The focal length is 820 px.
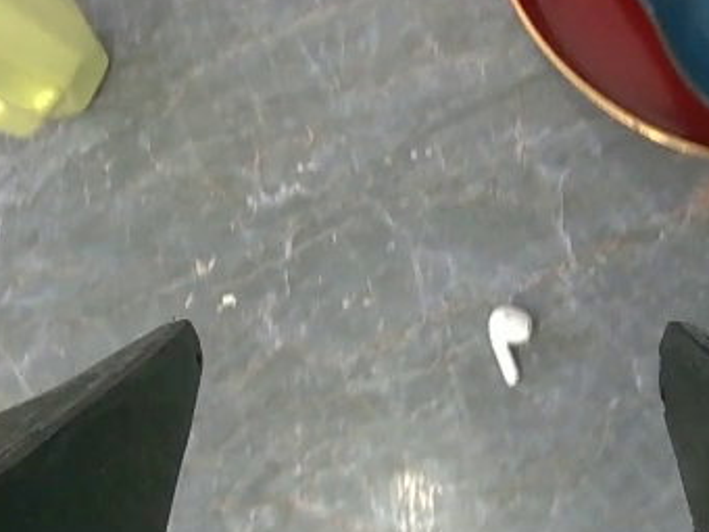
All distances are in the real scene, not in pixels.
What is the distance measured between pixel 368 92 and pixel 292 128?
43 mm

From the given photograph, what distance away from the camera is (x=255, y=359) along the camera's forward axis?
15.80 inches

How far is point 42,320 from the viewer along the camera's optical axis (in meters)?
0.461

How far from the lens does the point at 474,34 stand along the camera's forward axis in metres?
0.386

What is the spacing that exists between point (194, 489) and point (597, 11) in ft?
0.953

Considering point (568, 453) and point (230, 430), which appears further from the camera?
point (230, 430)

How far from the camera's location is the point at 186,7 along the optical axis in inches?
18.27

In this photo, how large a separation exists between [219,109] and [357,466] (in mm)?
200

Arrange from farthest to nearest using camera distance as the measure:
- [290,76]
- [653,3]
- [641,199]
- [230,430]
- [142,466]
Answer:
[290,76], [230,430], [641,199], [653,3], [142,466]

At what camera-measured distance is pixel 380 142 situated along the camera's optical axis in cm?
39.6

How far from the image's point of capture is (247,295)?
1.346 feet

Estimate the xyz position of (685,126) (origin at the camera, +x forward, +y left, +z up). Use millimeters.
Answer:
(317, -134, 57)

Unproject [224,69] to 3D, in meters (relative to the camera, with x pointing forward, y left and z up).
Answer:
(0.444, 0.069, 0.106)

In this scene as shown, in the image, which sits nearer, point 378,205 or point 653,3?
point 653,3

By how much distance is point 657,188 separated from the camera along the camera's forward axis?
13.23 inches

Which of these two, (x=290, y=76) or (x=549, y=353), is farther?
(x=290, y=76)

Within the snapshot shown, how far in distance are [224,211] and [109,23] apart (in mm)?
149

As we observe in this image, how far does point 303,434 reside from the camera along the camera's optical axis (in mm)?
383

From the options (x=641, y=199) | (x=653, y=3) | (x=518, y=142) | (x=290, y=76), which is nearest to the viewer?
(x=653, y=3)

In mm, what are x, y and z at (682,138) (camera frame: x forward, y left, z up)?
(313, -132, 51)

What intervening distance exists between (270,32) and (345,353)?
179mm

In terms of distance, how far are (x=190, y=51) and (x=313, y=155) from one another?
0.105 m

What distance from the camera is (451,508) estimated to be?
0.348 metres
